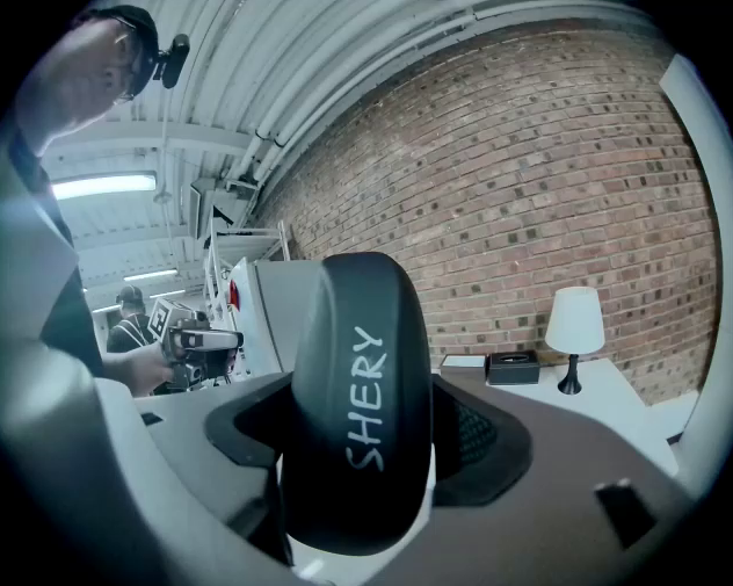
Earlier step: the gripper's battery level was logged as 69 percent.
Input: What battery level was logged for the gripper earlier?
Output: The logged battery level was 69 percent.
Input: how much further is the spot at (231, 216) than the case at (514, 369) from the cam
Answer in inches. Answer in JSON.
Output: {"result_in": 52.1}
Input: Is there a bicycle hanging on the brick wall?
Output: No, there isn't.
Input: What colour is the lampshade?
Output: The lampshade is white.
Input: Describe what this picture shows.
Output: A fisheye view of an indoor room with a brick wall, a table lamp, a dark rounded part with lettering in the foreground, and people on the left.
